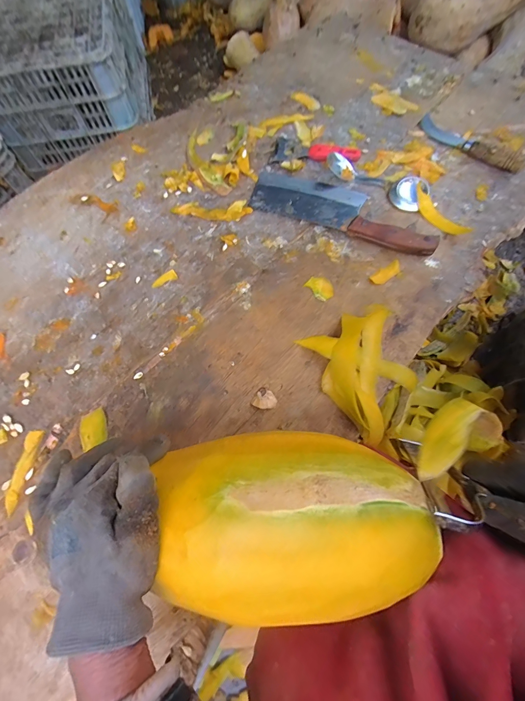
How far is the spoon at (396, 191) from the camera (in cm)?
48.6
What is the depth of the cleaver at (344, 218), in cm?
47.7
